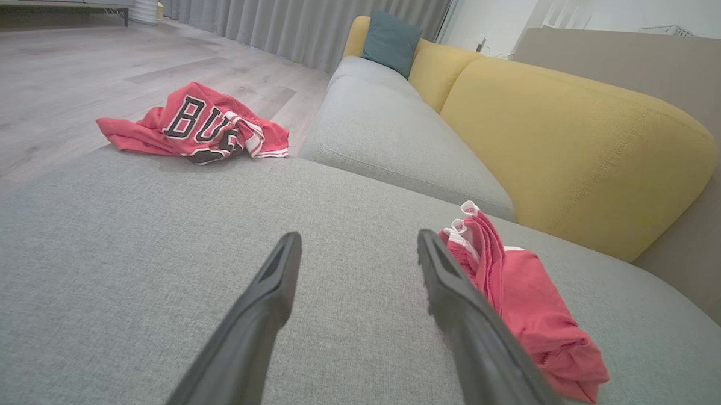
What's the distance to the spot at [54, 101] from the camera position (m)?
about 1.057 m
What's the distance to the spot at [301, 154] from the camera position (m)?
about 0.712 m
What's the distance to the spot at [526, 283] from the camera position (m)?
about 0.265 m
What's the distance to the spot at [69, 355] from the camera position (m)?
about 0.159 m
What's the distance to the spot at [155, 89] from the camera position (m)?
about 1.455 m
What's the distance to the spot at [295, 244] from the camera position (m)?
about 0.099 m
